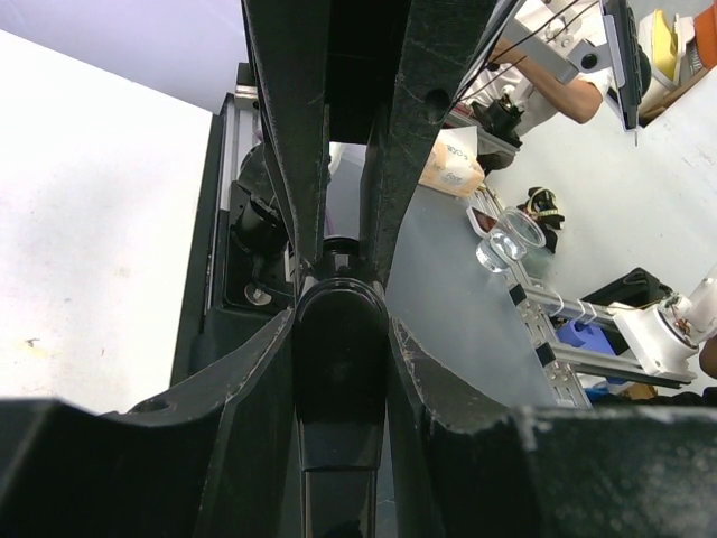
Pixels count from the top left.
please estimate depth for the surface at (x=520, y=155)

Estimated at 279.1 cm.

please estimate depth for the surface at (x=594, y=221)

Estimated at 228.6 cm.

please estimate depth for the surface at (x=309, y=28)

Estimated at 10.9 cm.

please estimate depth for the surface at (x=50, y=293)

Estimated at 37.1 cm.

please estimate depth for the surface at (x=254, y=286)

Estimated at 47.5 cm.

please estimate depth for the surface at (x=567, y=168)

Estimated at 248.8 cm.

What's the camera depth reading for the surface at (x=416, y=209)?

78.9 cm or so.

